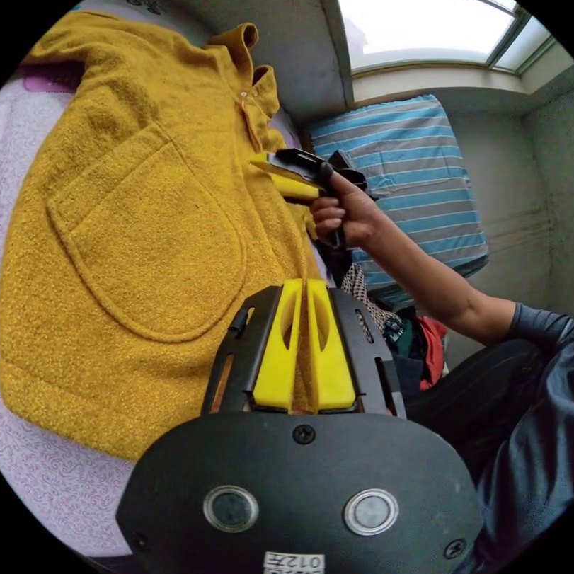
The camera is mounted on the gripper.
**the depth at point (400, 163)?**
99.3 centimeters

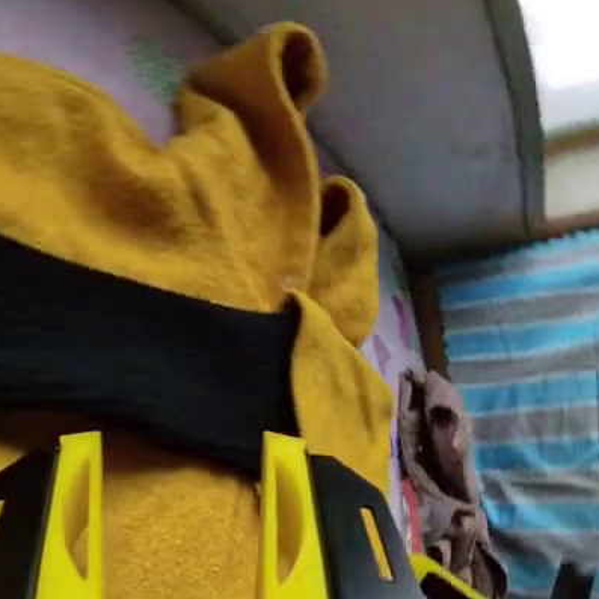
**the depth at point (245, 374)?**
29.5 centimeters

